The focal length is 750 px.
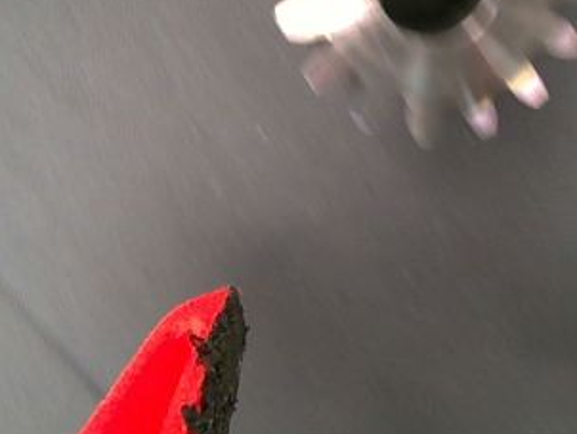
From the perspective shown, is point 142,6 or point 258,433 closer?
point 142,6

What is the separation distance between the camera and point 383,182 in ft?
0.416

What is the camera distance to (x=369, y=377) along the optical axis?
14.2 cm

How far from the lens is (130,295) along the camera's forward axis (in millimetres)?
137

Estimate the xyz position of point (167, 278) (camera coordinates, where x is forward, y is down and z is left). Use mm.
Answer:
(136, 10, 21)

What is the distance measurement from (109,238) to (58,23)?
0.121 feet

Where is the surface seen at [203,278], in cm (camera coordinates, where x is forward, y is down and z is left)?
(13.5, 1.1, 1.5)

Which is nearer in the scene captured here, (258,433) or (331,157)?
(331,157)

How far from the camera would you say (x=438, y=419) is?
5.69 inches

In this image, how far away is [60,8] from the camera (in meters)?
0.119

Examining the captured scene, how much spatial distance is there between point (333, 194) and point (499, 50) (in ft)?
0.123

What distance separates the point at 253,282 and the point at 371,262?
0.070ft

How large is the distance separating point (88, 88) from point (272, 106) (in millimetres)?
30

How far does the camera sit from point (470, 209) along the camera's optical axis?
0.128m

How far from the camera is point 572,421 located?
14.3cm

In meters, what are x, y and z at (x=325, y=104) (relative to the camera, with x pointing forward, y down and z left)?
(0.122, -0.019, -0.006)

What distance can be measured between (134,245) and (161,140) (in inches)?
0.78

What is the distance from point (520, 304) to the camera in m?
0.135

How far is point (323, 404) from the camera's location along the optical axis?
0.473ft

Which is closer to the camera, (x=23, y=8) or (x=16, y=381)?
(x=23, y=8)
